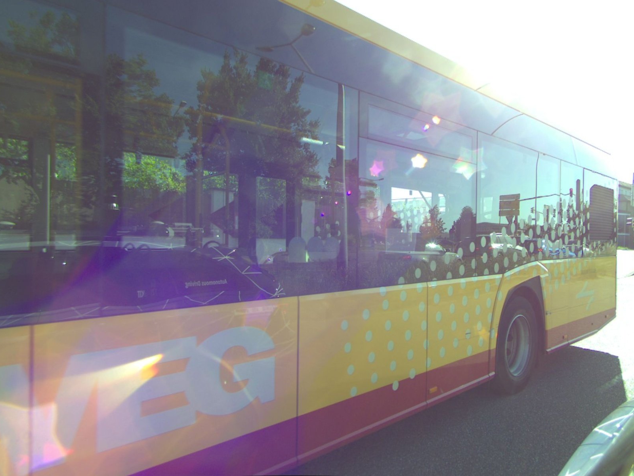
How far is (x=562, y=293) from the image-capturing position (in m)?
4.67

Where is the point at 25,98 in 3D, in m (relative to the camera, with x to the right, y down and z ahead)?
(-2.21, -1.02, 2.83)

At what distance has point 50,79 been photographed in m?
2.04

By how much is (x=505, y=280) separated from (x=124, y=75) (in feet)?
11.4

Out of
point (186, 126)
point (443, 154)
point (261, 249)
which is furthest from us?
point (186, 126)

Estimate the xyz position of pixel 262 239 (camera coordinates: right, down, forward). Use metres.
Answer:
(-0.30, 0.01, 2.18)

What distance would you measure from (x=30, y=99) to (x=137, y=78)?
2078 millimetres

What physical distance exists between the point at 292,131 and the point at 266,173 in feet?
4.50

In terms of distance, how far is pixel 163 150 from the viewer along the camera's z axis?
401cm

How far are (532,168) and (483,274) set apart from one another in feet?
9.55

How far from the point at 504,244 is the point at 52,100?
13.7ft

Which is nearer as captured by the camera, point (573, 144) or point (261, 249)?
point (261, 249)

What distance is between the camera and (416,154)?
592cm

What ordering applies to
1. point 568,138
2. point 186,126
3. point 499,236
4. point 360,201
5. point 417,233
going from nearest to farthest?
1. point 360,201
2. point 417,233
3. point 186,126
4. point 499,236
5. point 568,138

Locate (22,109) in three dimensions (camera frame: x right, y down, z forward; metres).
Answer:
(-2.26, -0.95, 2.86)

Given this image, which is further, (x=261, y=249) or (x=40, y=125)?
(x=40, y=125)

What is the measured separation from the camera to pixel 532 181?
5.67 m

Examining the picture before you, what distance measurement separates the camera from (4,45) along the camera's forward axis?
49.1 inches

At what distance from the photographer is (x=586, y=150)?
5224 mm

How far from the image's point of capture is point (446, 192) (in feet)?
24.2

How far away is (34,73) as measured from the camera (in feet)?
6.48

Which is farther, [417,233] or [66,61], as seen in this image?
[417,233]

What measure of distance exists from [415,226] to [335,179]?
6.34 feet
